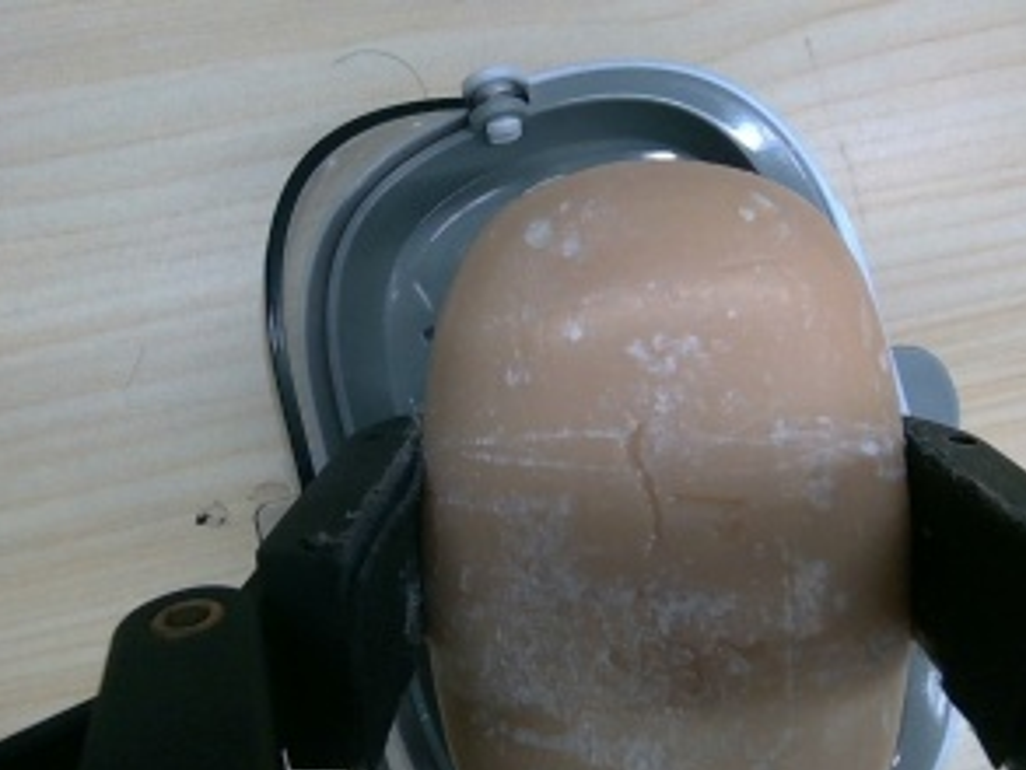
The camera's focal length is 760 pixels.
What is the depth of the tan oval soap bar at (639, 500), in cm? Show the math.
True size ≈ 5.4 cm
Edge pixels: (428, 500), (905, 500)
Apparent size = 905 − 428 = 477 px
Depth = focal length × true size / apparent size = 760 × 5.4 / 477 = 8.6 cm
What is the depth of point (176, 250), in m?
0.15
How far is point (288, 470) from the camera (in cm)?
15.2
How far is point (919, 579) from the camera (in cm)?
8.8
